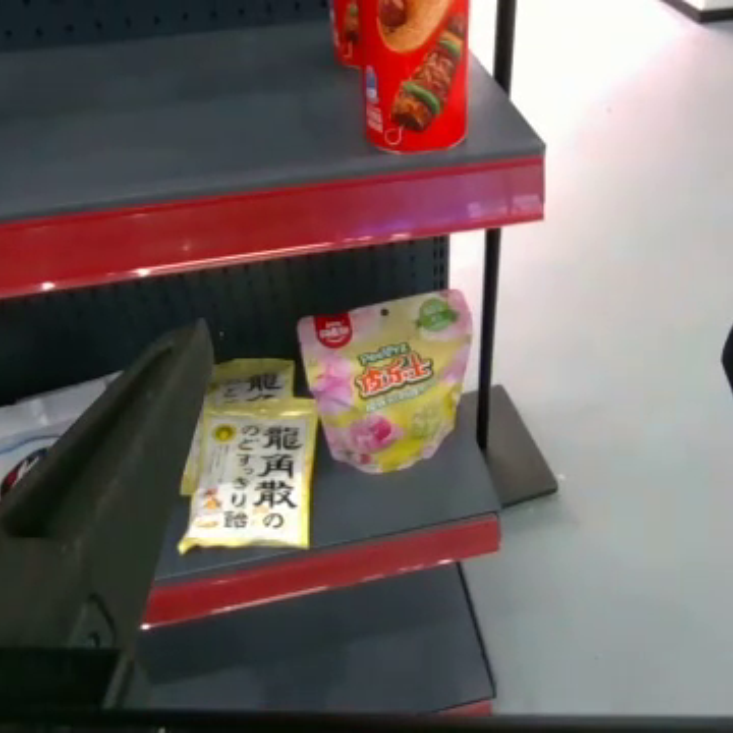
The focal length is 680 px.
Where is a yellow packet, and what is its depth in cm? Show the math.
Location: (249, 501)
Endpoints: (201, 473), (310, 480)
Span in pixels = √((310 - 201)² + (480 - 473)²) = 109 px
Actual span ≈ 11.9 cm
Distance = focal length × actual span / span in pixels = 680 × 11.9 / 109 = 74.2 cm
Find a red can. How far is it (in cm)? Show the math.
Location: (404, 108)
Endpoints: (363, 76), (467, 76)
Span in pixels = 467 - 363 = 104 px
Actual span ≈ 6.1 cm
Distance = focal length × actual span / span in pixels = 680 × 6.1 / 104 = 39.9 cm
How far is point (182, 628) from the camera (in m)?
1.05
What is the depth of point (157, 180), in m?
0.39
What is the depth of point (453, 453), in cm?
78.3
